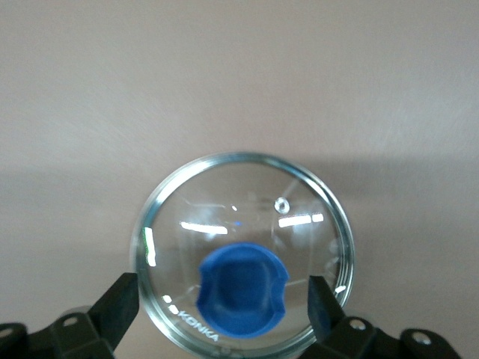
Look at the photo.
Q1. Determine the axial distance between the fingertips and the lid at pixel (233, 232). Answer in m. Answer in a sentence.
A1. Along the gripper's pointing direction, the lid at pixel (233, 232) lies ahead of the fingertips by 0.068 m.

Q2. Work out how far left or right the lid at pixel (233, 232) is from the claw. Answer in m. Answer in a sentence.
A2. Compared with the fingertips, the lid at pixel (233, 232) sits off to the side by 0.004 m to the right.

Q3. How far above or below the gripper's pointing line is the lid at pixel (233, 232) in the wrist camera image in m? Answer in a sentence.
A3. In the wrist camera image, the vertical offset of the lid at pixel (233, 232) from the gripper's pointing line is 0.017 m up.

